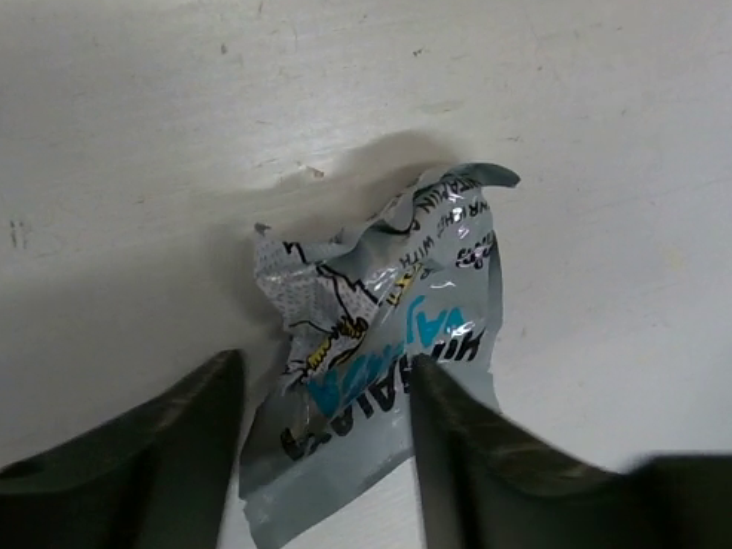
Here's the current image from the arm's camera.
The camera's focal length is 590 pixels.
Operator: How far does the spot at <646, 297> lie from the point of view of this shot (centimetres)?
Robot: Its depth is about 20.8 cm.
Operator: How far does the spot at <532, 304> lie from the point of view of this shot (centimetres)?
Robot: Its depth is about 18.6 cm.
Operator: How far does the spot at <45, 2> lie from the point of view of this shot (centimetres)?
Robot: Its depth is about 10.7 cm.
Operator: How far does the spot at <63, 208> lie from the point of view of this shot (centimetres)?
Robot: Its depth is about 12.0 cm.
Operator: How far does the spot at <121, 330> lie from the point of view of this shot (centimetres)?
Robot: Its depth is about 13.3 cm.
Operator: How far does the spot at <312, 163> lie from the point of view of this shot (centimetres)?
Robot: Its depth is about 13.9 cm.
